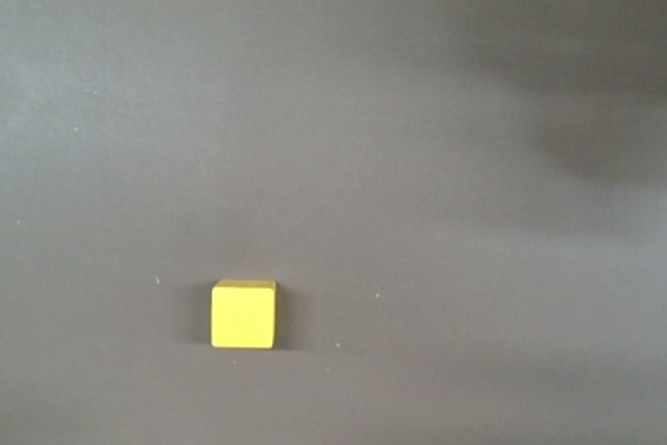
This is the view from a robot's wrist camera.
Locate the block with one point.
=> column 245, row 315
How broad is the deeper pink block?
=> Not in frame
